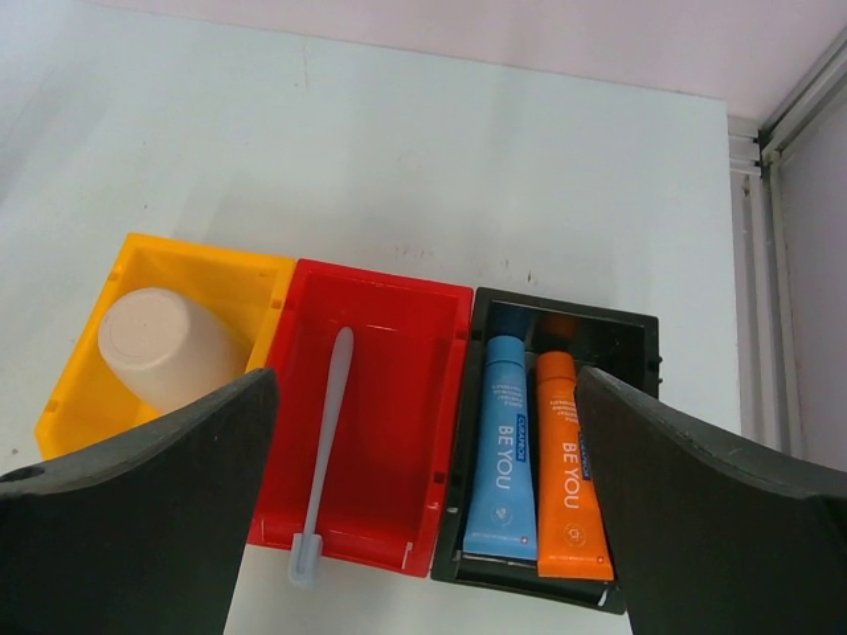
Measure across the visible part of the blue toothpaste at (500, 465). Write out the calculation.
True span ~ 14.6 cm
Opposite edges: (500, 336), (500, 556)
Span in the image = 556 - 336 = 220 px
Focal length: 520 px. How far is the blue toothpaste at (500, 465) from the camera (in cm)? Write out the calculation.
Distance from the camera = focal length * true span / span in the image = 520 * 14.6 / 220 = 34.5 cm
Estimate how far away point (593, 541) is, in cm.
31.1
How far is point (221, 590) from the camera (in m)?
0.109
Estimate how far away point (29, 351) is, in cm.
40.2
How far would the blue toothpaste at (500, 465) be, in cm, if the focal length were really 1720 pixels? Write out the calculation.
Distance from the camera = focal length * true span / span in the image = 1720 * 14.6 / 220 = 114.1 cm
